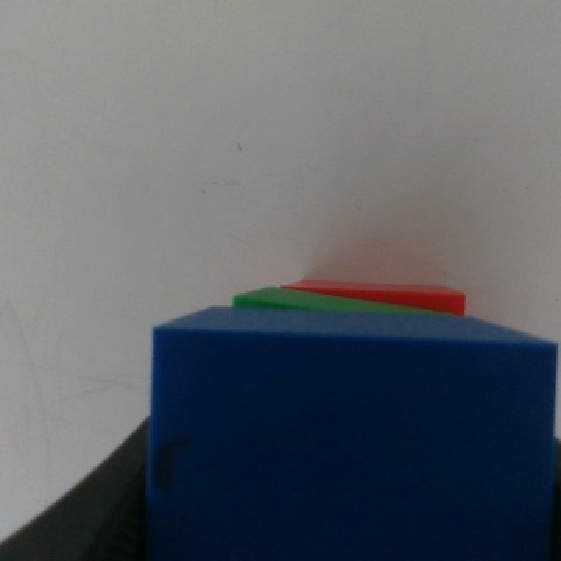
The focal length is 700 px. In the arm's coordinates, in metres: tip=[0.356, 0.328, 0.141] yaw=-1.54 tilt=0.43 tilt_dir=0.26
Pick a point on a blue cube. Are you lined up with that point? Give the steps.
Blue cube: at (354, 429)
Going straight down, the gripper lands at: (330, 474)
Offset right in the image ≈ 0.005 m
Offset up in the image ≈ 0.011 m
Image right, in the arm's axes = (cos(yaw), sin(yaw)) = (cos(-1.54), sin(-1.54)) = (0.031, -1.000)
Image up, in the arm's axes = (-sin(yaw), cos(yaw)) = (1.000, 0.031)
Move = offset right × image right + offset up × image up = 0.005 × (0.031, -1.000) + 0.011 × (1.000, 0.031) = (0.011, -0.005) m
New position = tip + move = (0.356, 0.328) + (0.011, -0.005) = (0.367, 0.323) m
Distance to move = √(0.011² + (-0.005)²) = 0.012 m
Lined up (within 0.02 m)? 0.012 < 0.02, so yes
